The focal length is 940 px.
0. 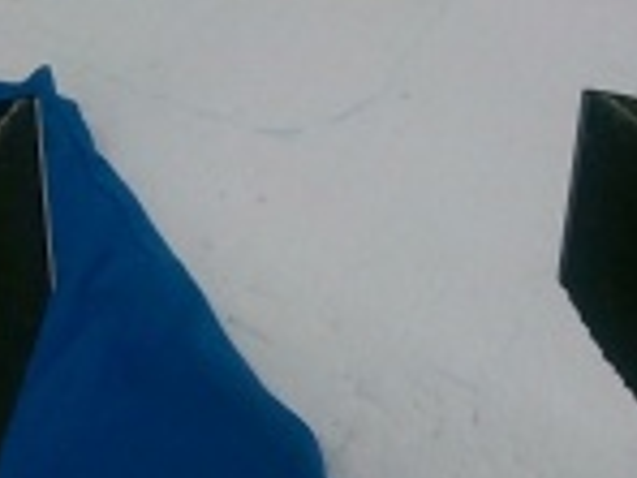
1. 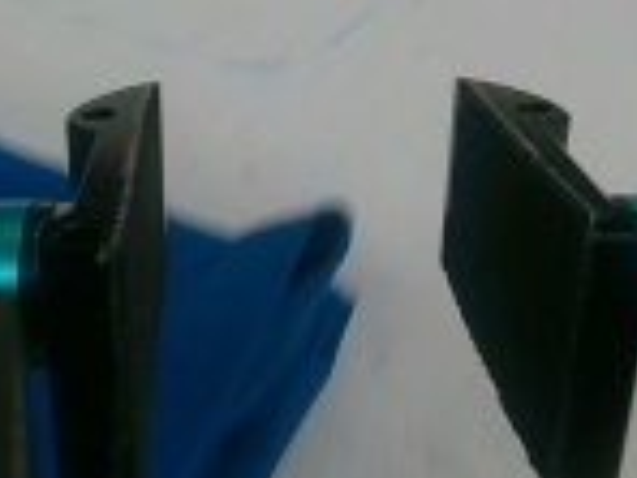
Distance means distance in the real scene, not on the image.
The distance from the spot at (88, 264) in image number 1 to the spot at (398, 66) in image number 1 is 148 mm.
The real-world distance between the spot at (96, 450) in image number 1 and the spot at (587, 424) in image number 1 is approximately 44 mm.
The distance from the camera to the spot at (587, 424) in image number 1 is 89 mm.
